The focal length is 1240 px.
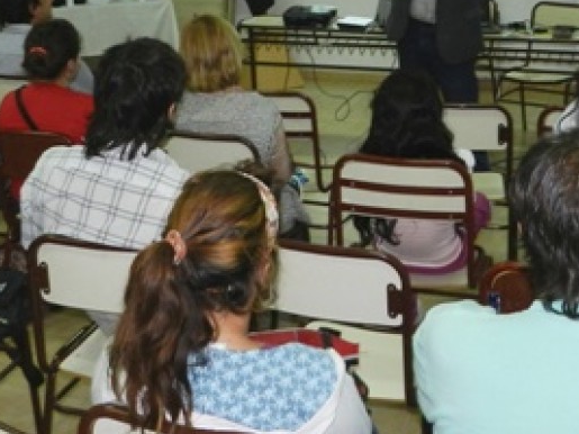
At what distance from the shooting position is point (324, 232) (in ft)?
15.6

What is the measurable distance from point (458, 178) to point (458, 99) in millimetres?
2760

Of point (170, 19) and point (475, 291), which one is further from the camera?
point (170, 19)

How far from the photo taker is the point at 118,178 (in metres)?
3.00

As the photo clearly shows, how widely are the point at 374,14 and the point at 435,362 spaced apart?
7.57 meters

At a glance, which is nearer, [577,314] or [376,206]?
[577,314]

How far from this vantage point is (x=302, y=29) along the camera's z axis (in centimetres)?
728

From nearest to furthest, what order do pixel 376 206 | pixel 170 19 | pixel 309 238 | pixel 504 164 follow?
1. pixel 376 206
2. pixel 309 238
3. pixel 504 164
4. pixel 170 19

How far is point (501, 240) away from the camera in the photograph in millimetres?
5316

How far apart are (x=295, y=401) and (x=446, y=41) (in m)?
4.26

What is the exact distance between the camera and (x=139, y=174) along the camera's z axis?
300 cm

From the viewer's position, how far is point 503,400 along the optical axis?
1722mm

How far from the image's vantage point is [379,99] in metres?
3.64

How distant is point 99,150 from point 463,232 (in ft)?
3.74

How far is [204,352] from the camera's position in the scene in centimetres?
185

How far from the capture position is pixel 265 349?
1.88 metres

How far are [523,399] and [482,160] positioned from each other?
391 cm

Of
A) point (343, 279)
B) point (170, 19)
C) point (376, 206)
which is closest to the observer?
point (343, 279)

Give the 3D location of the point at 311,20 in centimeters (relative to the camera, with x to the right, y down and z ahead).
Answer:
(13, -116, 731)

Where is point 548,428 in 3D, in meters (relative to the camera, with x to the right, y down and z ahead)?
(0.34, 0.28, 1.69)

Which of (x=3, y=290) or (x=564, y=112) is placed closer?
(x=3, y=290)

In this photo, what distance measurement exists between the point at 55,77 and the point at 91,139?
3.58ft

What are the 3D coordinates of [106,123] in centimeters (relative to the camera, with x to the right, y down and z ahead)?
(-45, -23, 304)
